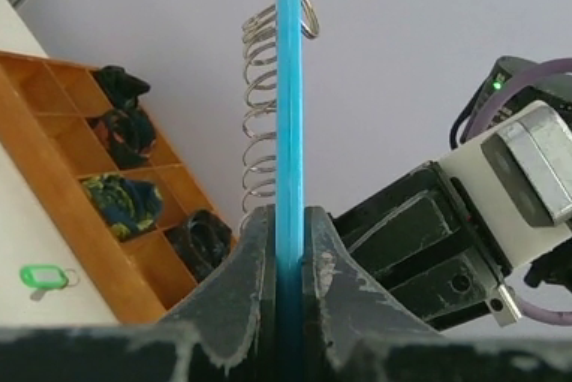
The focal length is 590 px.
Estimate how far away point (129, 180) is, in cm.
67.2
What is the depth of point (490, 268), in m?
0.249
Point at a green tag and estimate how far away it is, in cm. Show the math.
Pixel: (45, 277)
Opposite edges: (21, 277), (66, 277)
Span in the image = 66 − 21 = 45 px
Physical span ≈ 4.4 cm
Distance from the camera = focal length × physical span ÷ span in the image = 590 × 4.4 ÷ 45 = 57.7 cm
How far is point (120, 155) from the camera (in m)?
0.691
